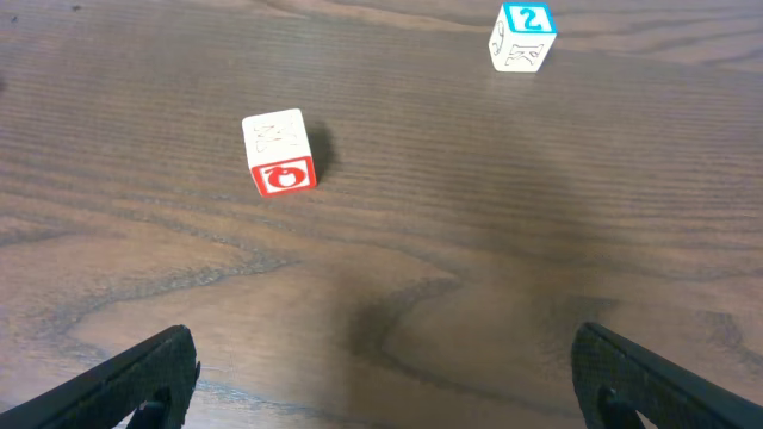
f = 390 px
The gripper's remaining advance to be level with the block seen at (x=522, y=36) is 18 cm.
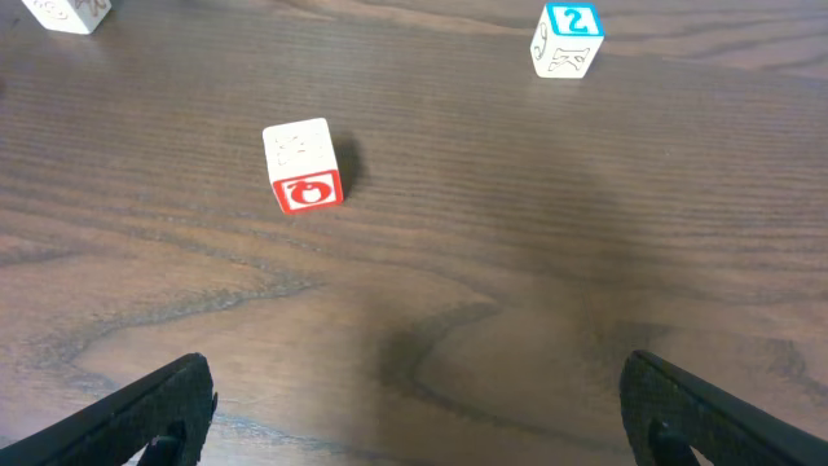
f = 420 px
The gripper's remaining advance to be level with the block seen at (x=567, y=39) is 18 cm.
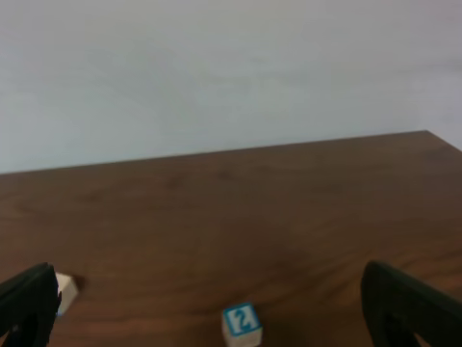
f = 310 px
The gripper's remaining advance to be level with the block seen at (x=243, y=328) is 13 cm.
